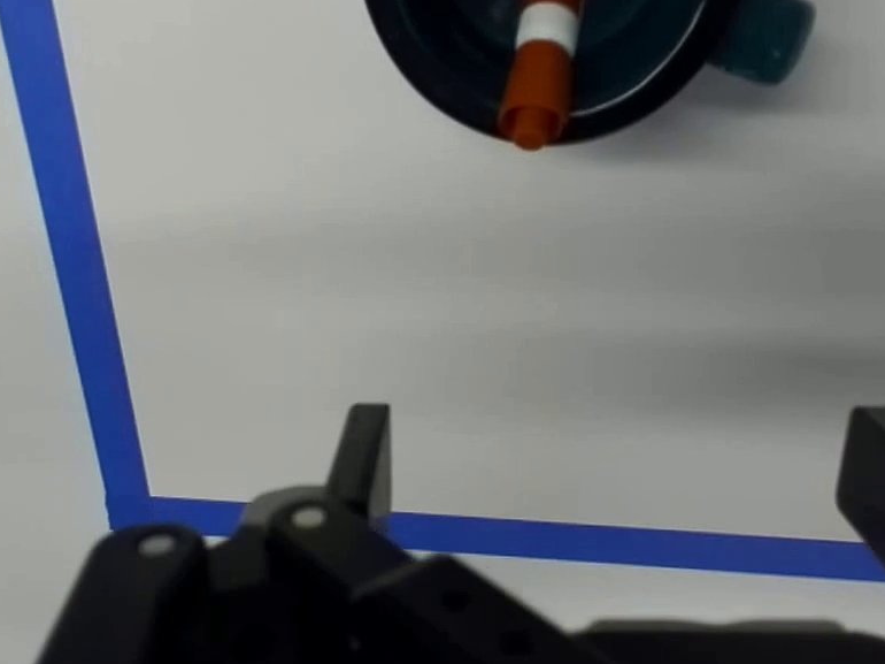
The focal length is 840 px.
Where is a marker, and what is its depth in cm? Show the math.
Pixel: (538, 86)
Opposite edges: (518, 28), (575, 40)
Size in the image = √((575 - 518)² + (40 - 28)²) = 58 px
True size ≈ 1.6 cm
Depth = focal length · true size / size in the image = 840 · 1.6 / 58 = 23.2 cm
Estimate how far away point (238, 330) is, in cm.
38.2
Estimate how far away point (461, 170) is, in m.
0.338
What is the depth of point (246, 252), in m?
0.365
